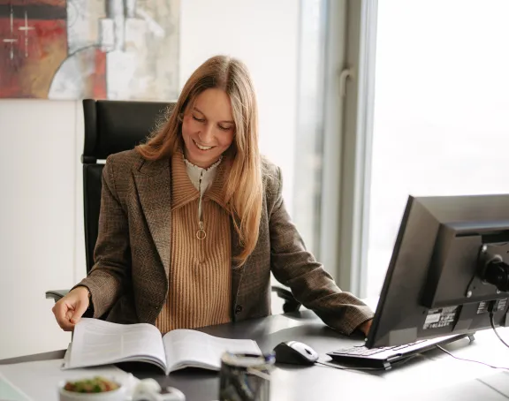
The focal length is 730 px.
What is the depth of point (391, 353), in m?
1.525
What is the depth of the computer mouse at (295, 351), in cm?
149.4
